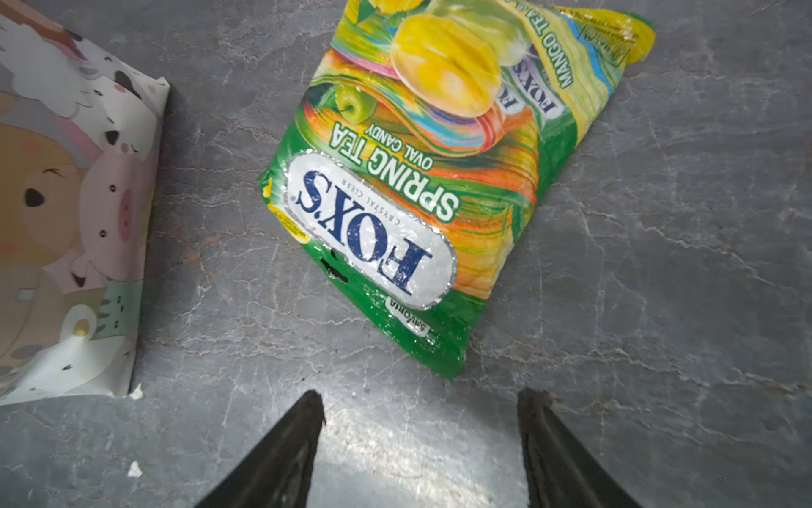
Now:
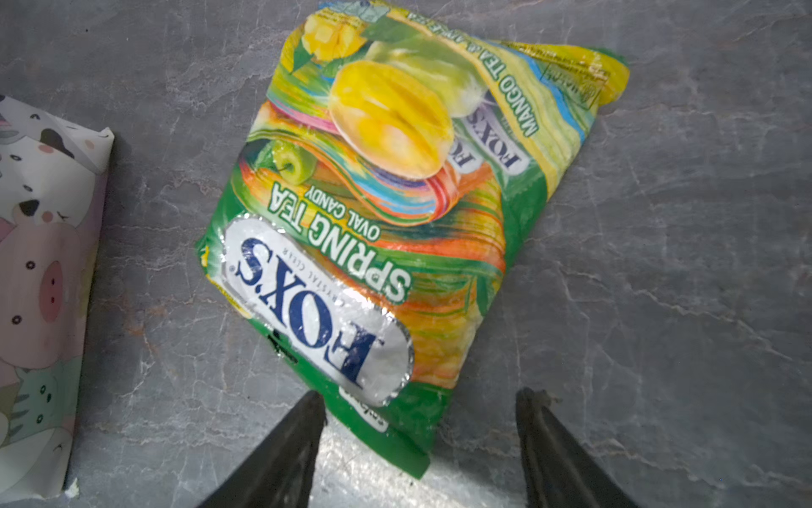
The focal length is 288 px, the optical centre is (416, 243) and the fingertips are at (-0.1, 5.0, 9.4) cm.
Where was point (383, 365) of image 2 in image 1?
[430, 275]
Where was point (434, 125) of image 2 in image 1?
[485, 71]
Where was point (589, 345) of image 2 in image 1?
[603, 273]
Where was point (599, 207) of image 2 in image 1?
[619, 157]
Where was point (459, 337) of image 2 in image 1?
[495, 256]
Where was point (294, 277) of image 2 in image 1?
[353, 202]
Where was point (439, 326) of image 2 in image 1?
[479, 243]
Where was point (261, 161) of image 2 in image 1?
[324, 103]
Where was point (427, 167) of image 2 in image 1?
[478, 107]
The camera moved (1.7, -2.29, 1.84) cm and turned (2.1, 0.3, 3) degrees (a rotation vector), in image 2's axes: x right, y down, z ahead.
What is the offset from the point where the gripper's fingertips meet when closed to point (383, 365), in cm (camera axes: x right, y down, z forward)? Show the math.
Match in image 1: (430, 275)
Lens distortion: small
Corrected for the turn = (430, 275) rotated by (-2.1, -0.3, -3) degrees = (430, 285)
Parallax in y = 285 - 365 = -80 px
Pixels from centre = 285 - 243 = 42 px
Depth = (focal length * move down - pixels from centre * move ahead) / parallax = (288 * (-2.29) - 42 * 1.84) / (-80) = (-659.52 - 77.28) / (-80) = -736.8 / (-80) = 9.2 cm
Right of the camera ≈ -1.1 cm
Down from the camera ≈ 3.6 cm
From the fingertips = (right, down, depth) - fingertips = (-1.1, 3.6, 9.2) - (-0.1, 5.0, 9.4) = (-1.0, -1.4, -0.2) cm
Would the fingertips close on that exact spot? maybe
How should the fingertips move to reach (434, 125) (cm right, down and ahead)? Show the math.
Match in image 1: (485, 71)
Lens distortion: small, but non-square pixels can throw off triangulation
Estimated depth ≈ 9.6 cm
Right of the camera ≈ 0.6 cm
Down from the camera ≈ -3.7 cm
From the fingertips = (right, down, depth) - fingertips = (0.6, -3.7, 9.6) - (-0.1, 5.0, 9.4) = (0.7, -8.7, 0.2) cm
Would the fingertips close on that exact spot? no
